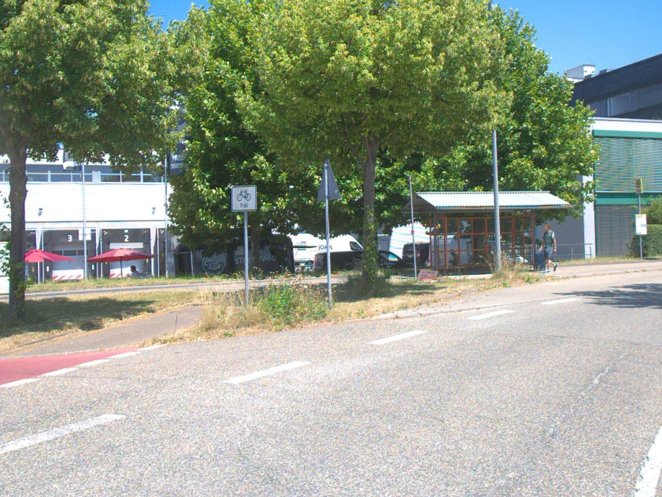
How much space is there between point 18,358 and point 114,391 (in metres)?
4.69

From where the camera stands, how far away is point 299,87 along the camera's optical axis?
625 inches

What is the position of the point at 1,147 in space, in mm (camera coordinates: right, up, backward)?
(-6504, 1909, -14284)

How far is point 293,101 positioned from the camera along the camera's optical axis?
623 inches

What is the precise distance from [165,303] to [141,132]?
4.50 m

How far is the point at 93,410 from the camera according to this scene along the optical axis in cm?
680

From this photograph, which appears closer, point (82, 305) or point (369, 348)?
point (369, 348)

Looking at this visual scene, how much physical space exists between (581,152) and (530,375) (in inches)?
904

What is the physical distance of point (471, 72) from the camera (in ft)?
52.3

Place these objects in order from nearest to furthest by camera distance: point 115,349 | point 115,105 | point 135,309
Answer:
point 115,349
point 115,105
point 135,309

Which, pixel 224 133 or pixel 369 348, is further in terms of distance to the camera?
pixel 224 133

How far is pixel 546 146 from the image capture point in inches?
1140

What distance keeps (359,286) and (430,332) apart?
28.4 feet

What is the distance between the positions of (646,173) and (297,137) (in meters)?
28.5

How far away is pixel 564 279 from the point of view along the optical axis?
21.8 metres

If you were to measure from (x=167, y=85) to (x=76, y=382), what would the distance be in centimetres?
870

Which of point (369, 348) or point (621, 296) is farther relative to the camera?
point (621, 296)

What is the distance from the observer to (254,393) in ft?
24.0

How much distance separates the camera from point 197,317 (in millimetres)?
15153

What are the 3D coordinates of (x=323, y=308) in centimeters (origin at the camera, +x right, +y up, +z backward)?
(-14, -101, -1291)

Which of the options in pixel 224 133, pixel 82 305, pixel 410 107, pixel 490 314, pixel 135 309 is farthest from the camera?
pixel 224 133

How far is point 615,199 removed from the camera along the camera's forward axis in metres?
37.8

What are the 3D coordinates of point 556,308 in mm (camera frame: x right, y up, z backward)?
(4369, -1108, -14007)
